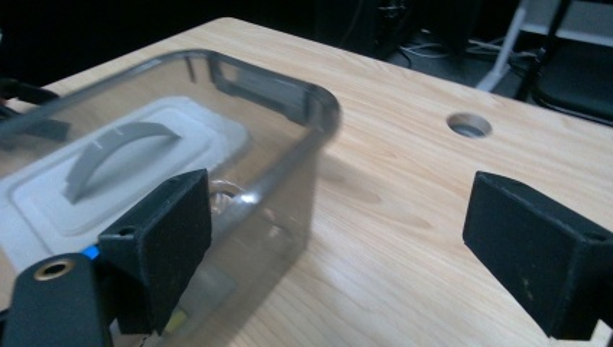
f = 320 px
Between point <350, 74> and point <521, 35>, the one more in the foreground is point <350, 74>.
The depth of point <353, 305> exceeds that of point <132, 305> by sixteen centimetres.
From the lens, point <148, 326> is about six centimetres away.
Going straight from point <448, 255> to point <521, 35> covers two hundred fourteen centimetres.
Looking through the camera, point <448, 255> is about twenty-five centimetres away.
Point <499, 67> appears at a camera distance of one hundred fifty-two centimetres.
